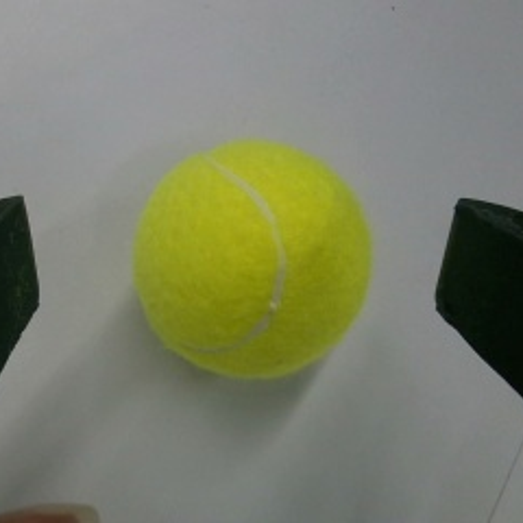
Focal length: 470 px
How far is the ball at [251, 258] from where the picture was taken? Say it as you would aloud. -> Ten centimetres
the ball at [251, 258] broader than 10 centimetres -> No
